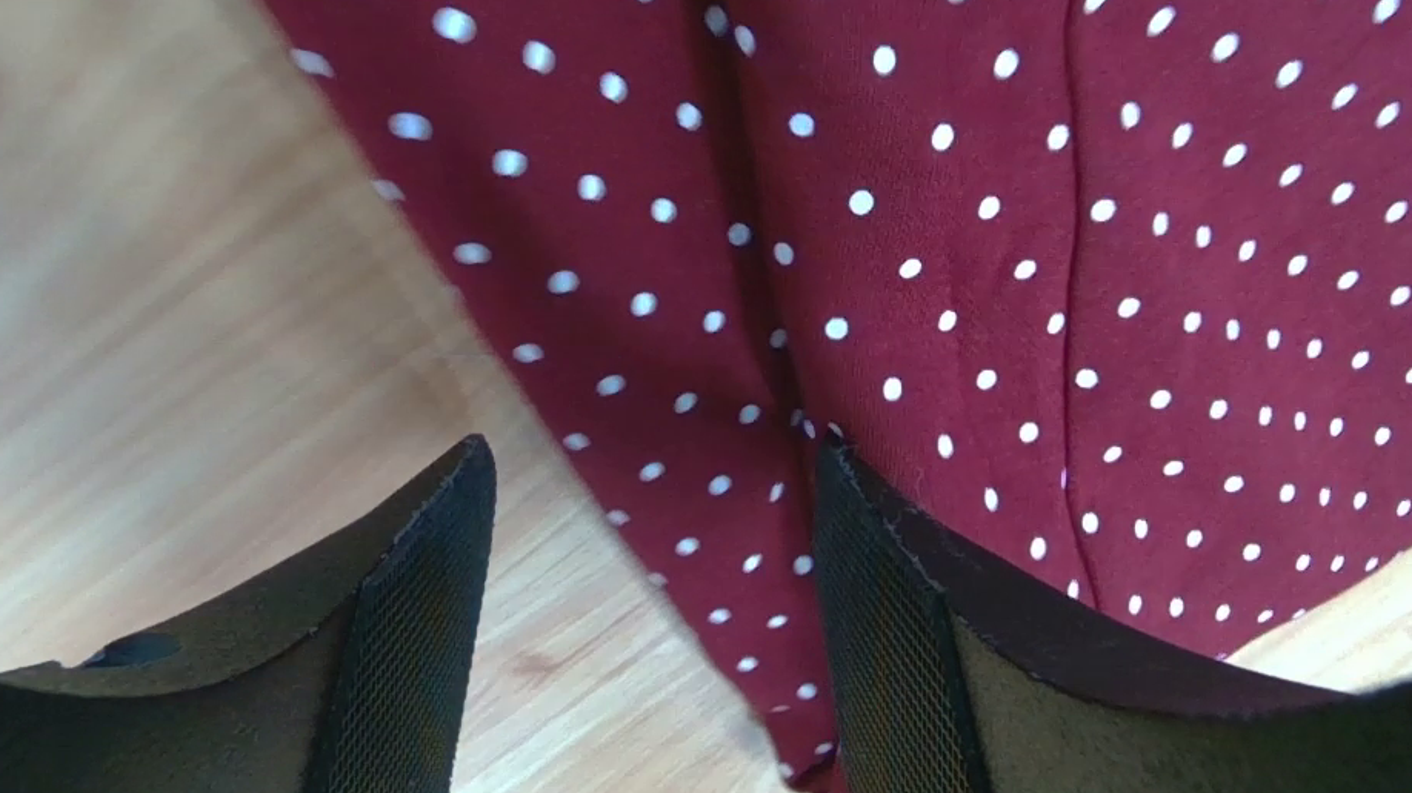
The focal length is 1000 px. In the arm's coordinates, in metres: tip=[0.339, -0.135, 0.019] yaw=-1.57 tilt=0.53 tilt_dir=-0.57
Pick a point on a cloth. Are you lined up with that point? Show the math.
Cloth: at (1063, 172)
Where the gripper would land: (639, 436)
Error right in the image ~ 0.063 m
Error up in the image ~ 0.040 m
Image right, in the arm's axes = (cos(yaw), sin(yaw)) = (cos(-1.57), sin(-1.57)) = (0.001, -1.000)
Image up, in the arm's axes = (-sin(yaw), cos(yaw)) = (1.000, 0.001)
Move = error right * image right + error up * image up = 0.063 * (0.001, -1.000) + 0.040 * (1.000, 0.001) = (0.040, -0.063) m
New position = tip + move = (0.339, -0.135) + (0.040, -0.063) = (0.379, -0.198) m
Length of the move = sqrt(0.040**2 + (-0.063)**2) = 0.075 m
Lined up (within 0.02 m)? 0.075 >= 0.02, so no
